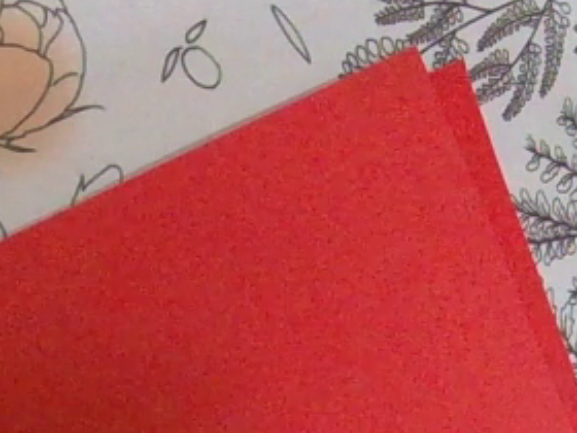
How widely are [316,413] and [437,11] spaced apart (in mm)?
62

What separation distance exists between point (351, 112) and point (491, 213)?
0.091ft

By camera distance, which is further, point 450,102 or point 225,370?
point 450,102

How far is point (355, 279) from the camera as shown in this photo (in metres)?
0.11

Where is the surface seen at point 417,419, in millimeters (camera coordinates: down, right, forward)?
(28, 18, 109)

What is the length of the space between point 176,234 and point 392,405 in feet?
0.12

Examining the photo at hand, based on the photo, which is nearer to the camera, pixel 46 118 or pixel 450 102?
pixel 46 118

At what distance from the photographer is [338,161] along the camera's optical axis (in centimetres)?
10.9

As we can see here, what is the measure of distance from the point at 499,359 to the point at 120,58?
68mm

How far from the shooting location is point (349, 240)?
107 millimetres

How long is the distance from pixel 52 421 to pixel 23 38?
4.2cm

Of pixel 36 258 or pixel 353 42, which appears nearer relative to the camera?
pixel 36 258

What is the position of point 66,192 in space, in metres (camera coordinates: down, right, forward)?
(-0.003, -0.025, 0.089)

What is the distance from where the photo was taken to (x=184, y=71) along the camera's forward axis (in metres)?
0.10

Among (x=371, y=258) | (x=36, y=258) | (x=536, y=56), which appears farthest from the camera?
(x=536, y=56)

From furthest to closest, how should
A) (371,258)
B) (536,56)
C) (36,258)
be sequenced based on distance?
(536,56), (371,258), (36,258)

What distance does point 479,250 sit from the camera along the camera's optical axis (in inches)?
4.69

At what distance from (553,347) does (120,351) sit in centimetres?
7.0

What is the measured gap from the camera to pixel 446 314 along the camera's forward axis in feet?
0.37

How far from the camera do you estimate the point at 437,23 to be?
0.12 metres

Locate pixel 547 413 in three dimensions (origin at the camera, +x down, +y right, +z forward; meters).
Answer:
(0.030, 0.039, 0.122)

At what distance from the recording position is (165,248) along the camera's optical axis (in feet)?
0.31

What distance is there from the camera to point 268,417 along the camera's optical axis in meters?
0.10
